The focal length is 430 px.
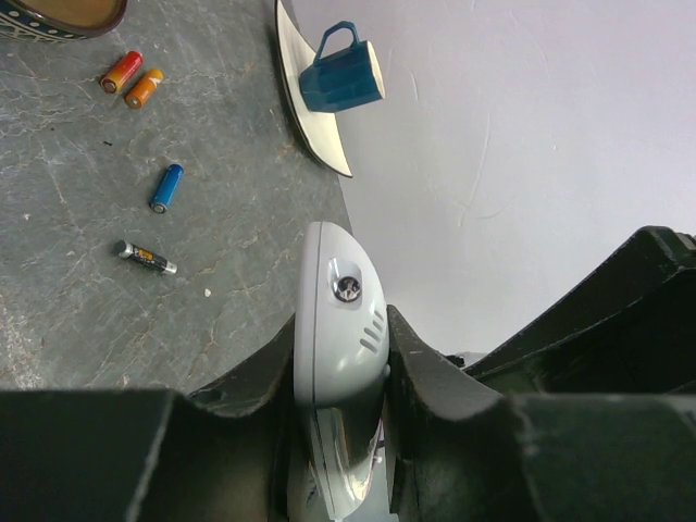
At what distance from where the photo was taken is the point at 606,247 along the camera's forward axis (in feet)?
2.345

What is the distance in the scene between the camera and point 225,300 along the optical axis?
1.111 ft

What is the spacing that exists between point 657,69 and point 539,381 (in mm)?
708

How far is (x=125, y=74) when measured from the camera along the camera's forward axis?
0.885 feet

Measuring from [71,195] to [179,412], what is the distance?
0.234 meters

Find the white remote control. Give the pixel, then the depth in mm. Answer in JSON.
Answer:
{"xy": [339, 326], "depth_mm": 82}

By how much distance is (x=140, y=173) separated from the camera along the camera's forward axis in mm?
278

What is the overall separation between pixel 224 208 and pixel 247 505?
0.333m

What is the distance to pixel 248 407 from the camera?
0.066 meters

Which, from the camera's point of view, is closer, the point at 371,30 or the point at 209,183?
the point at 209,183

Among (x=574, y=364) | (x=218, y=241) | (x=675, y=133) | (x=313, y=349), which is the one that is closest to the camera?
(x=313, y=349)

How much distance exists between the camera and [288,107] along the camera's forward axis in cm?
57.8

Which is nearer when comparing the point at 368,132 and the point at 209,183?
the point at 209,183

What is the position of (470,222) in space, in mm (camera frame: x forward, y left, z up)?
(755, -205, 70)

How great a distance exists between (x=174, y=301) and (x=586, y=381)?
0.242 meters

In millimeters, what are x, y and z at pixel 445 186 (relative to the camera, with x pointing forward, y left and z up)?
(752, -160, 133)

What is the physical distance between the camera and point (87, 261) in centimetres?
22.5

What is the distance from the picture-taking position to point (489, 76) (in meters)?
0.704
